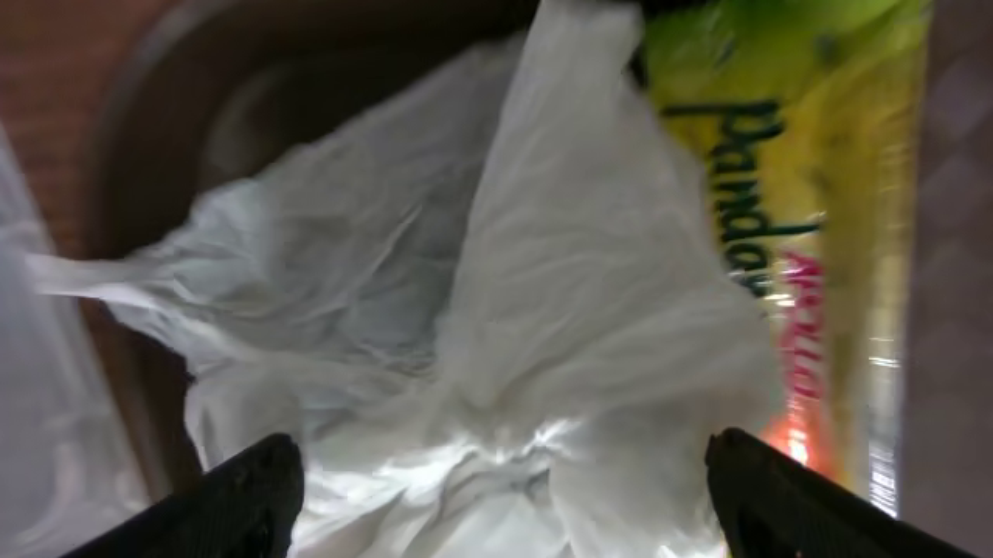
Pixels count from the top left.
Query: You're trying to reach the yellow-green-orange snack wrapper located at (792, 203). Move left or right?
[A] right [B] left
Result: [A] right
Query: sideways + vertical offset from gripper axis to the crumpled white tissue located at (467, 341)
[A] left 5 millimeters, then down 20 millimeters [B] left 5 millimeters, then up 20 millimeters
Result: [B] left 5 millimeters, then up 20 millimeters
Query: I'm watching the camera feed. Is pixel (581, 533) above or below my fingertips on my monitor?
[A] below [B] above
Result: [A] below
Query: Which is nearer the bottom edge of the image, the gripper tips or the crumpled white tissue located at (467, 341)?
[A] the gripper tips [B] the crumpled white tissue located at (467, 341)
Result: [A] the gripper tips
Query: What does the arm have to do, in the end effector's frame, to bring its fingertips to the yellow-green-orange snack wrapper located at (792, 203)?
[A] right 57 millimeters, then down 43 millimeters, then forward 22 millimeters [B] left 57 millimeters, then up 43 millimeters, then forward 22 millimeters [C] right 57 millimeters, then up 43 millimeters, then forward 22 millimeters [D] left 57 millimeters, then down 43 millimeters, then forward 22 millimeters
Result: [C] right 57 millimeters, then up 43 millimeters, then forward 22 millimeters
